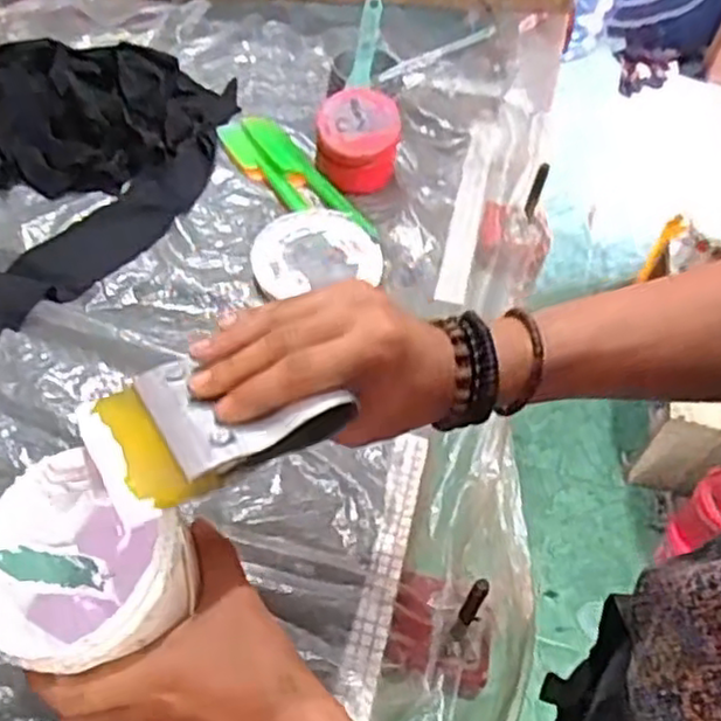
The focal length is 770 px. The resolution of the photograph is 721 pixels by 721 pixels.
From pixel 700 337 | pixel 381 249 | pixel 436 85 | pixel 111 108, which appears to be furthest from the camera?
pixel 436 85

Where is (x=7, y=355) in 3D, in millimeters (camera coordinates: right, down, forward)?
(-338, -6, 702)

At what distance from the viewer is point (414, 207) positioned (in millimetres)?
905

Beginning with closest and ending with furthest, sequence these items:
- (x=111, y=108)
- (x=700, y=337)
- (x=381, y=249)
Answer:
(x=700, y=337), (x=381, y=249), (x=111, y=108)

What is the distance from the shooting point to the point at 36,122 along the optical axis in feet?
2.963

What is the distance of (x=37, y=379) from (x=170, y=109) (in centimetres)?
42.6

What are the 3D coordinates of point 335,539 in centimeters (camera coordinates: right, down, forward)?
(-2.0, 14.4, 60.5)

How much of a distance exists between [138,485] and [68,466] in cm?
9.4

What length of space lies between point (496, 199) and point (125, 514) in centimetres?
72.6

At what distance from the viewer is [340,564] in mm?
590

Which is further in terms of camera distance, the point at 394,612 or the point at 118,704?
the point at 394,612

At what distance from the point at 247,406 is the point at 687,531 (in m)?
1.446

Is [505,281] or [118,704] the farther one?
[505,281]

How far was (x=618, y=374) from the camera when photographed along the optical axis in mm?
444

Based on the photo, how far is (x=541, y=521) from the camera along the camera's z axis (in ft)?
5.552

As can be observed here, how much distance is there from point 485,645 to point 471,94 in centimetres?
75.8

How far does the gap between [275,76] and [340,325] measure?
2.548 feet

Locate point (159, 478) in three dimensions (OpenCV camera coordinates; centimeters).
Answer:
(-9.6, 5.6, 35.3)

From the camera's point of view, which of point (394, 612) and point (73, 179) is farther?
point (73, 179)

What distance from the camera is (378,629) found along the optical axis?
56.0cm

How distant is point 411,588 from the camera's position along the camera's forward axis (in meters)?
0.606

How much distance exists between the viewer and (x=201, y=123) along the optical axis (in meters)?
0.983

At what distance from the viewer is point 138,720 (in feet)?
1.208
